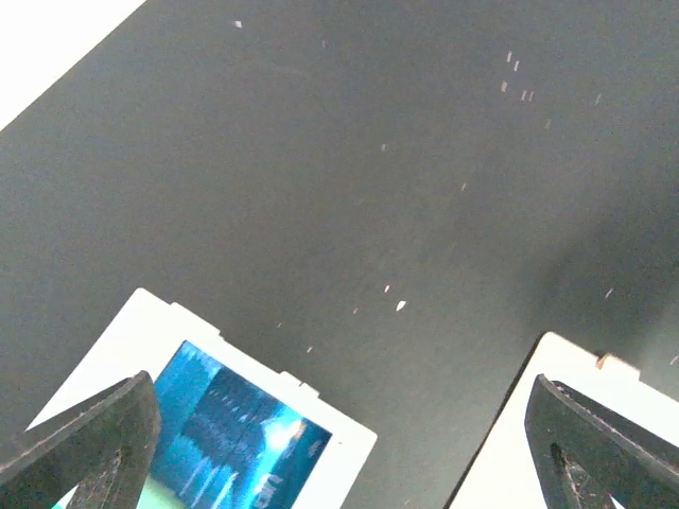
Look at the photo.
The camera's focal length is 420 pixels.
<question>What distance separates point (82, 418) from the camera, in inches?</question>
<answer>2.8 in.</answer>
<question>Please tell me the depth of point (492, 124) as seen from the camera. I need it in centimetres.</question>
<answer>39.1 cm.</answer>
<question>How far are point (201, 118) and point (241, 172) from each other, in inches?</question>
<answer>3.4 in.</answer>
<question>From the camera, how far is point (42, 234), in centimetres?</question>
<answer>39.8 cm.</answer>
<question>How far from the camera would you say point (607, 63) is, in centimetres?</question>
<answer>40.4 cm.</answer>
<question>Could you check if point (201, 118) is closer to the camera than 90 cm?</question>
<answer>Yes.</answer>
